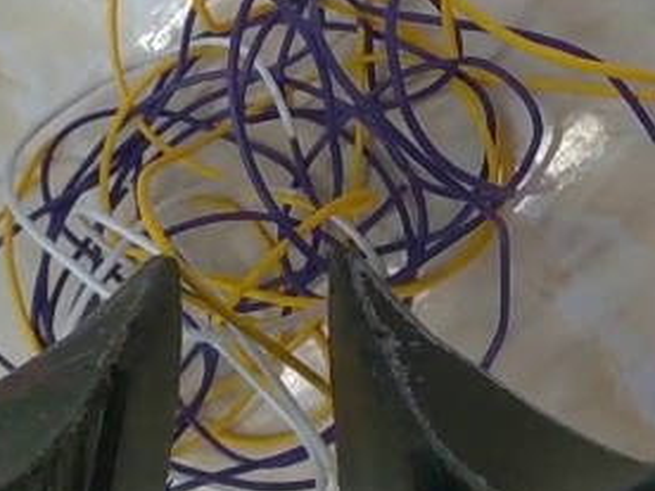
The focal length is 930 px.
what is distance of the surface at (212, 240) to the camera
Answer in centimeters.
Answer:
23.0 cm.
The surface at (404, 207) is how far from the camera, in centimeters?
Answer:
21.0 cm.
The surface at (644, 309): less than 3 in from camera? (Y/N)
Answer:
N.
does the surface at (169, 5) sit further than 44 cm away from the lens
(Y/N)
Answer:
N.
